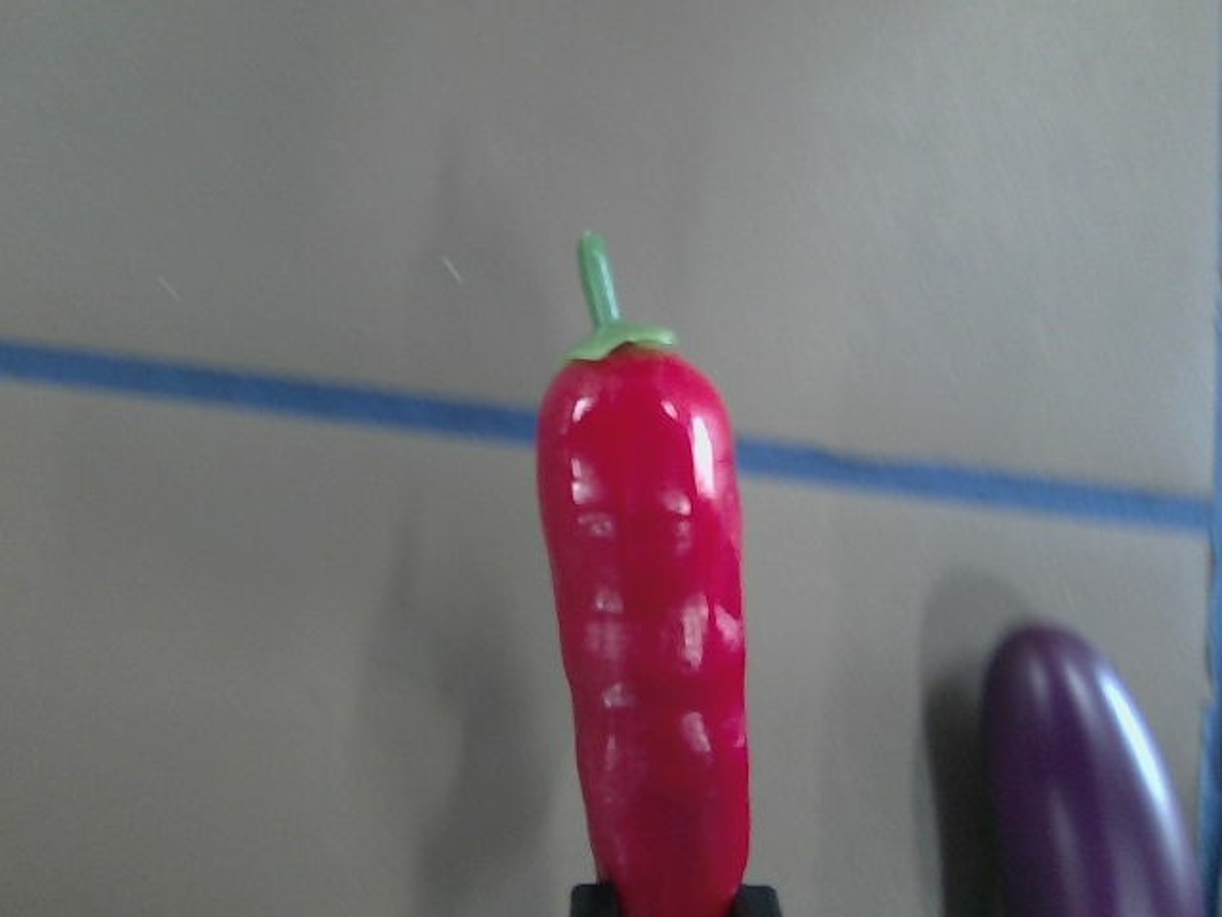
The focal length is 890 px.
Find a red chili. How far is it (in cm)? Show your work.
Location: (638, 486)
Endpoints: (555, 587), (739, 566)
Size in pixels = √((739 − 555)² + (587 − 566)²) = 185 px
Real size ≈ 3.2 cm
Distance from the camera = focal length × real size ÷ size in pixels = 890 × 3.2 ÷ 185 = 15.4 cm
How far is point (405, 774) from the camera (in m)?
0.23
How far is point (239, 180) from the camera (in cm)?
24.6
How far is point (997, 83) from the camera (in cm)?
26.2
